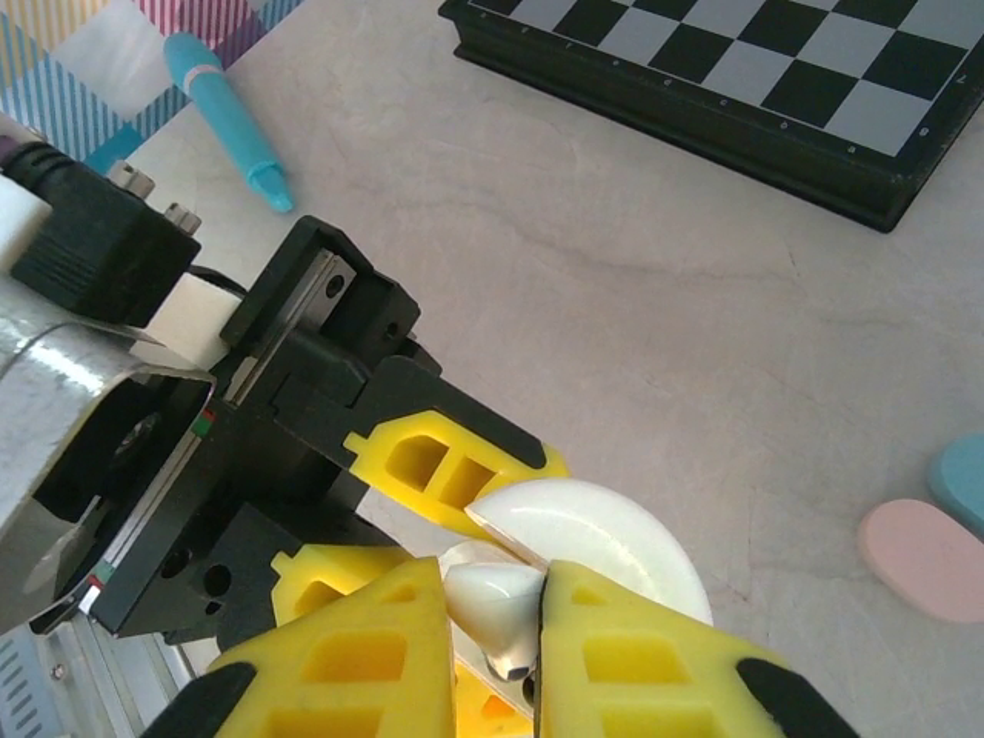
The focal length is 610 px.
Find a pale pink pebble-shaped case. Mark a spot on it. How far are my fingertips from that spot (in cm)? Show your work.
Where the fingertips would meet: pixel (494, 598), depth ≈ 9.3 cm
Pale pink pebble-shaped case: pixel (924, 554), depth ≈ 27.6 cm
Ahead = object depth − fingertip depth = 27.6 − 9.3 = 18.3 cm
Right of the fingertips ≈ 20.2 cm
Down from the fingertips ≈ 5.0 cm
Distance = √(ahead² + right² + down²) = √(18.3² + 20.2² + 5.0²) = 27.7 cm
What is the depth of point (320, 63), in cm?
54.7
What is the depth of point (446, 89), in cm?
49.3
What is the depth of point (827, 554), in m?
0.31
